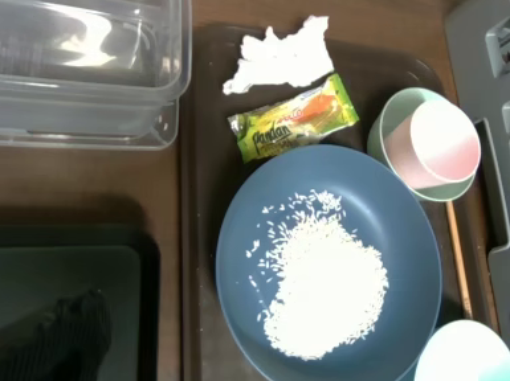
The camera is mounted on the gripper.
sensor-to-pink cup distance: 0.38 m
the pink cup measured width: 0.08 m
